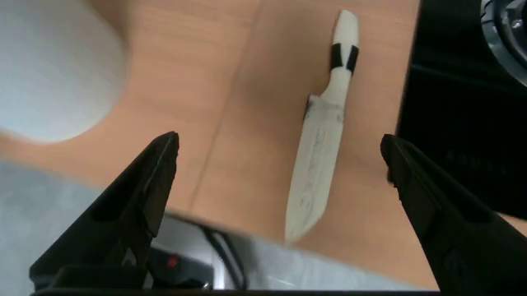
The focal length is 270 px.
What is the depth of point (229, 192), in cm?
31.5
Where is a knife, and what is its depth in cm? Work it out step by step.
Position in the image: (320, 148)
Edge pixels: (303, 124), (342, 132)
Size in pixels = √((342 − 303)² + (132 − 124)²) = 40 px
Physical size ≈ 4.6 cm
Distance = focal length × physical size / size in pixels = 270 × 4.6 / 40 = 31.1 cm
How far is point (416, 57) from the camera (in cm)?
35.2
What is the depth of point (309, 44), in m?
0.36
